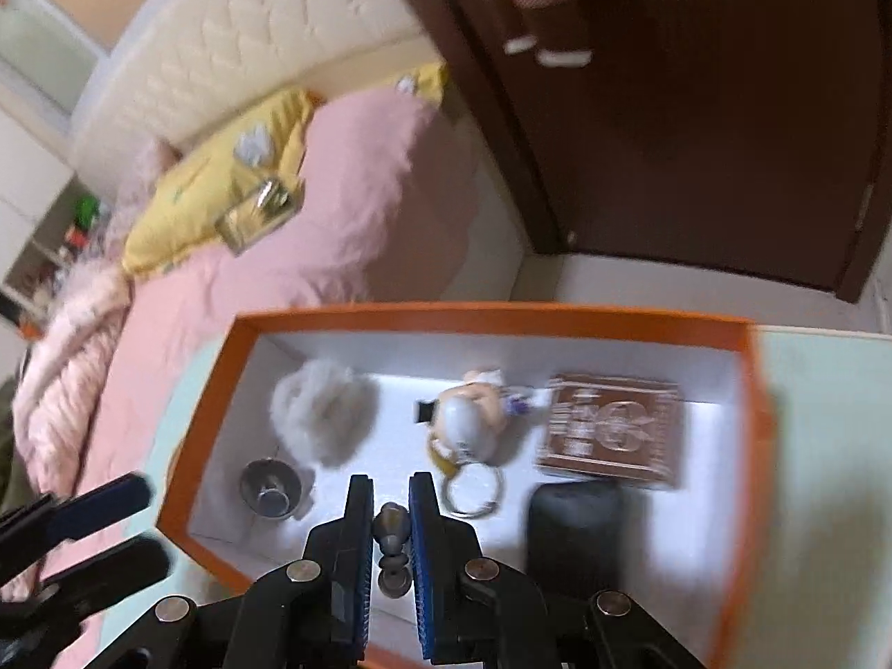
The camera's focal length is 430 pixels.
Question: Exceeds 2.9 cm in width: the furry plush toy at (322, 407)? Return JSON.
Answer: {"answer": true}

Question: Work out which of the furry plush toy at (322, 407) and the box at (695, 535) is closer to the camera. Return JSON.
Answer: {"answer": "box"}

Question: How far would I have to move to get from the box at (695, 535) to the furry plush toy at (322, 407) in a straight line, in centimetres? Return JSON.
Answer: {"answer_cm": 19.0}

